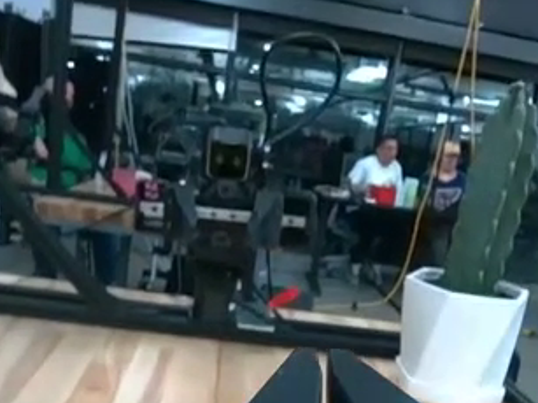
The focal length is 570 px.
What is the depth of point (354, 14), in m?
4.322
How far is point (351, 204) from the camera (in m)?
4.028
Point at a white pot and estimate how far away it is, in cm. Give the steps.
Location: (461, 328)
Edge pixels: (402, 332), (512, 354)
Size in the image = sqrt((512 - 402)^2 + (354 - 332)^2) = 112 px
Actual size ≈ 12.6 cm
Distance = focal length * actual size / size in the image = 570 * 12.6 / 112 = 64.1 cm
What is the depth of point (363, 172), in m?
4.054
